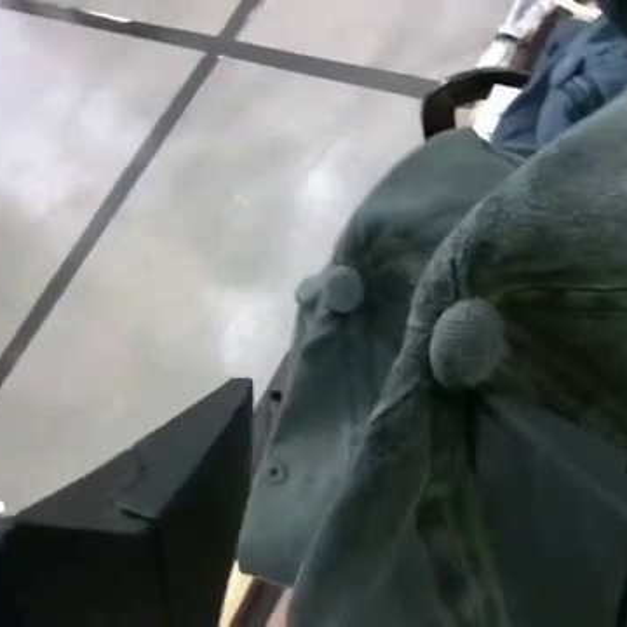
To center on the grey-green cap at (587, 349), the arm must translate right.
